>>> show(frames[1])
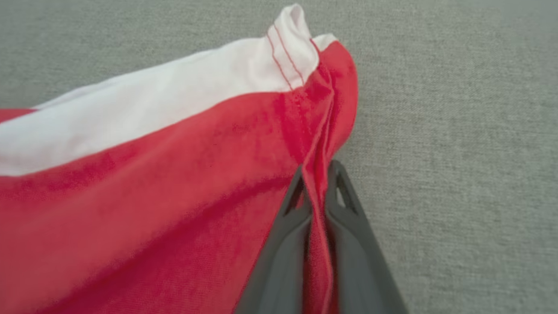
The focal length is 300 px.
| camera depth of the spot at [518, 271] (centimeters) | 11.1 |
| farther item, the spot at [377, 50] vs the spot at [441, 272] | spot at [377, 50] |
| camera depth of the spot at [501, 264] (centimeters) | 11.3 |
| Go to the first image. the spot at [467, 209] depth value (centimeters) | 12.4 |
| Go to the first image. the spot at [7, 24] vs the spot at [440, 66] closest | spot at [440, 66] |
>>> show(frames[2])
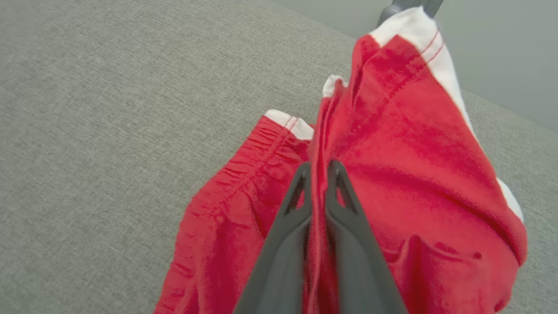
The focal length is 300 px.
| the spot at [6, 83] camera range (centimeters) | 23.1 |
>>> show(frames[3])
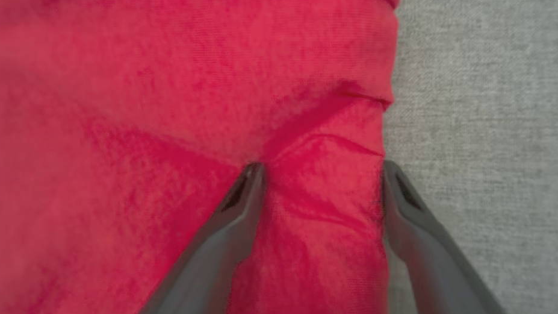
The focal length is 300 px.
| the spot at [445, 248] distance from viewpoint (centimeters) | 6.8 |
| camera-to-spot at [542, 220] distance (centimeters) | 8.0 |
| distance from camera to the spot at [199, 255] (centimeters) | 7.3 |
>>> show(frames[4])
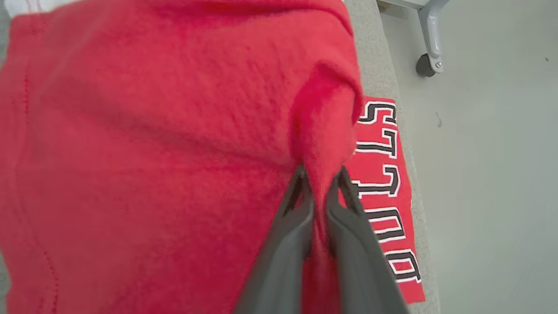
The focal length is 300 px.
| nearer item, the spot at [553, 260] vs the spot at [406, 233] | spot at [406, 233] |
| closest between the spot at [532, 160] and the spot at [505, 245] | spot at [505, 245] |
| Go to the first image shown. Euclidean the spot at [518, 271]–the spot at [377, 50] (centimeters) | 13.0 |
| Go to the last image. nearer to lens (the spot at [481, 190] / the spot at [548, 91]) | spot at [481, 190] |
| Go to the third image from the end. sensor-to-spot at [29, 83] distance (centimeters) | 23.1 |
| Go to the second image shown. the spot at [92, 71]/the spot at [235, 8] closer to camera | spot at [92, 71] |
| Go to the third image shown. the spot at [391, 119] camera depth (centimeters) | 9.6 |
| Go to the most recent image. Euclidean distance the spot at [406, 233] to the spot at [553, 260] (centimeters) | 92.6 |
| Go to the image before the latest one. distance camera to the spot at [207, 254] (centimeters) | 7.4 |
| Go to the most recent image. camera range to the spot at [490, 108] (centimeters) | 80.6 |
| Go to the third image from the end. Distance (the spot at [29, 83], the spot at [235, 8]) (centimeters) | 18.3 |
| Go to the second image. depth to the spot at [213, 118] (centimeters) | 22.6 |
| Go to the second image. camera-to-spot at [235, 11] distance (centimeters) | 29.5 |
